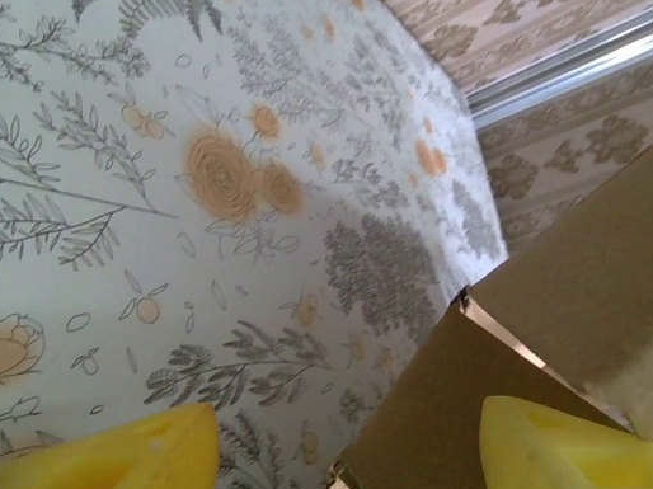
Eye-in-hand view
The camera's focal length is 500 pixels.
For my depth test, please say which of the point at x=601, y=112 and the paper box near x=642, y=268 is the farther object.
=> The point at x=601, y=112
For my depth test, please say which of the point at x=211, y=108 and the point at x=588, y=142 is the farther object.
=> The point at x=588, y=142
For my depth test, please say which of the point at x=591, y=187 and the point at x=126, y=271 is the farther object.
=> The point at x=591, y=187
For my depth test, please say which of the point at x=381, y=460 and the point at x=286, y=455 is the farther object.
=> The point at x=286, y=455
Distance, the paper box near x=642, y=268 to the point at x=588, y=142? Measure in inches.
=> 25.0 inches
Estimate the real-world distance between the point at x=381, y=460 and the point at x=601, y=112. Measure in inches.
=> 26.4 inches
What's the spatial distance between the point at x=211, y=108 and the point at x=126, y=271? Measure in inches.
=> 3.9 inches
